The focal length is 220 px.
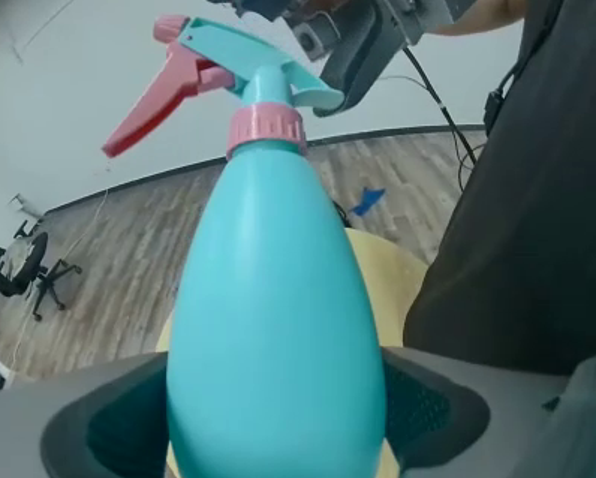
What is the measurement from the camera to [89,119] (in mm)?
1997

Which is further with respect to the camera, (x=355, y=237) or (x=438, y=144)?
(x=438, y=144)

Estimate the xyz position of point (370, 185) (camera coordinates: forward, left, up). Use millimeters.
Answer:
(2035, -676, 496)

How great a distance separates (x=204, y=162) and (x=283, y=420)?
3.093 m

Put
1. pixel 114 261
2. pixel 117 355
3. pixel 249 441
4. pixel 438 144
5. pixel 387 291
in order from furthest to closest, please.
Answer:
pixel 438 144 → pixel 114 261 → pixel 117 355 → pixel 387 291 → pixel 249 441

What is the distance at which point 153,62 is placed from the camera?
171.8 centimetres

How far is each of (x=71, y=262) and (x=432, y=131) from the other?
4.814 m

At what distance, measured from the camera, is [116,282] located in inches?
66.99

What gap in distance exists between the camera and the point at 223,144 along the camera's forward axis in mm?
2566

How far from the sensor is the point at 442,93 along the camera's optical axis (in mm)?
2196

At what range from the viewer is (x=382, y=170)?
2163 millimetres

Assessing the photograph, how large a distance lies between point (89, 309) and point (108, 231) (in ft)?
3.639

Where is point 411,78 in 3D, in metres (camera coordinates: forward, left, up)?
(2.027, -1.253, 1.715)

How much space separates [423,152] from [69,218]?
17.275ft

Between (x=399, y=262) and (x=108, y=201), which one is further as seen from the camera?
(x=108, y=201)

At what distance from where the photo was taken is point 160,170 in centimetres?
272.9

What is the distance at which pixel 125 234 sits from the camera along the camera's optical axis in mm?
2128

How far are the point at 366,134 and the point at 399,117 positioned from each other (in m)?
0.453

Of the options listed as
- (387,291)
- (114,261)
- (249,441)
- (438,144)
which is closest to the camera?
(249,441)

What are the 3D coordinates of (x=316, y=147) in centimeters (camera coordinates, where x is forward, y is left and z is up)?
(262.4, -23.7, 110.4)

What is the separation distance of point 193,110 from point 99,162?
1.754 metres

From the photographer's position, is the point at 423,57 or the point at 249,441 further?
the point at 423,57

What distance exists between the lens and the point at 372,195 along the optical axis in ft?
6.384
